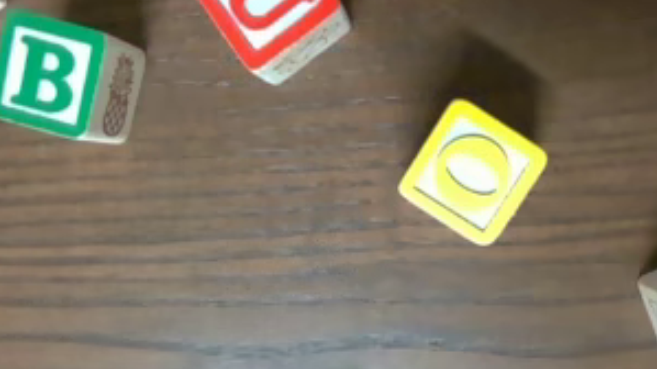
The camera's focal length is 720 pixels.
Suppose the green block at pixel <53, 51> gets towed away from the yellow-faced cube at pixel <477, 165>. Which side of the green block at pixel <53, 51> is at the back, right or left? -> right
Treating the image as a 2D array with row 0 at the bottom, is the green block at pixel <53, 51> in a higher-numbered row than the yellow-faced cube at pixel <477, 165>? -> yes
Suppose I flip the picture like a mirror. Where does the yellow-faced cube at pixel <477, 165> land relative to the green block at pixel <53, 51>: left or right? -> left
